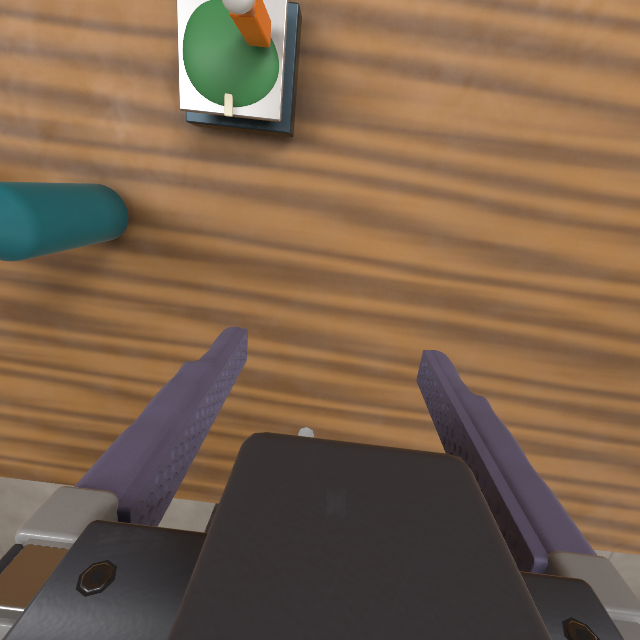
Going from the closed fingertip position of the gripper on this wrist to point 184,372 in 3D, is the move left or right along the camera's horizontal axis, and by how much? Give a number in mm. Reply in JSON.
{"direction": "left", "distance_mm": 53}

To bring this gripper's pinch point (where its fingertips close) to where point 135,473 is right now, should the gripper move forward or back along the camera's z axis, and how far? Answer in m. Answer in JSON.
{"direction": "back", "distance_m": 0.089}

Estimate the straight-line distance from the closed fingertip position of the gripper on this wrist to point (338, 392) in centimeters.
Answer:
34.8

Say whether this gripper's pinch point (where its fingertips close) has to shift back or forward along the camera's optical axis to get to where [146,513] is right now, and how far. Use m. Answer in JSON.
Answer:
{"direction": "back", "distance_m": 0.089}

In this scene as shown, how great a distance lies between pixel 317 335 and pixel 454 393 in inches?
13.82

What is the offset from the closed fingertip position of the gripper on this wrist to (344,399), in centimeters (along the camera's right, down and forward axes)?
(2.9, 9.7, 34.0)

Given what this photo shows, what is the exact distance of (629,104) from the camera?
36.9 cm

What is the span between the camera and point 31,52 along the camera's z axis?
0.379 metres

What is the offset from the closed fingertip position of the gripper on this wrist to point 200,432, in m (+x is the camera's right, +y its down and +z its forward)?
(-0.043, 0.018, -0.058)

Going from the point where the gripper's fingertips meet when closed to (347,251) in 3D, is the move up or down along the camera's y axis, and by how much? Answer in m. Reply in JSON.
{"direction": "up", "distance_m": 0.100}

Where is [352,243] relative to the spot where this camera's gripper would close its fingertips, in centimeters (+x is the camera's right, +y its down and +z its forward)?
(3.3, -10.9, 26.4)

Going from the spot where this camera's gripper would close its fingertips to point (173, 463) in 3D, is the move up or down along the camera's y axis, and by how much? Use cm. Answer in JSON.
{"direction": "down", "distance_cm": 2.0}

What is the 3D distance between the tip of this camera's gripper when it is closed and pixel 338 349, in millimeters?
315

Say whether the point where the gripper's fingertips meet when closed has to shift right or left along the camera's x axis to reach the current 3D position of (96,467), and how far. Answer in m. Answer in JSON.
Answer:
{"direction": "left", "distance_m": 0.056}

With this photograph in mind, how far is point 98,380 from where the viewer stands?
51.8 cm

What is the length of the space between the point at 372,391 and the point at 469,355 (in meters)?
0.139

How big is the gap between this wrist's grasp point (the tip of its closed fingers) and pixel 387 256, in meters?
0.294

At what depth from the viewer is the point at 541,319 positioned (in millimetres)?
453

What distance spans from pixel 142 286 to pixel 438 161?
393mm

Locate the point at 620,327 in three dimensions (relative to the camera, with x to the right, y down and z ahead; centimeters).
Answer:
(38.1, 1.0, 45.2)
